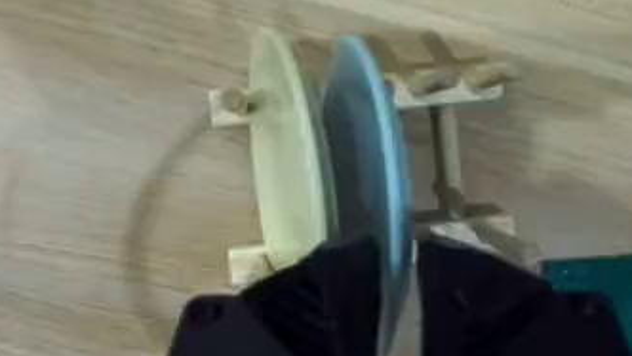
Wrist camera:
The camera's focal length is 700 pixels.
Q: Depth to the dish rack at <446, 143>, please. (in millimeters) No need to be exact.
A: 315 mm.
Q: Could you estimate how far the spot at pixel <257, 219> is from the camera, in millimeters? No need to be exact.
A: 315 mm.
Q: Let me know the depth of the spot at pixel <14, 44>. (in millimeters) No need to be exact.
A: 307 mm.
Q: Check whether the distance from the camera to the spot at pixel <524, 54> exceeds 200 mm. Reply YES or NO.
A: YES.
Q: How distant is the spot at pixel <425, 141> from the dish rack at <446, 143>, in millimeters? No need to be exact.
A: 10 mm.
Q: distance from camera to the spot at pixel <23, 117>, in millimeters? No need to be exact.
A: 308 mm.
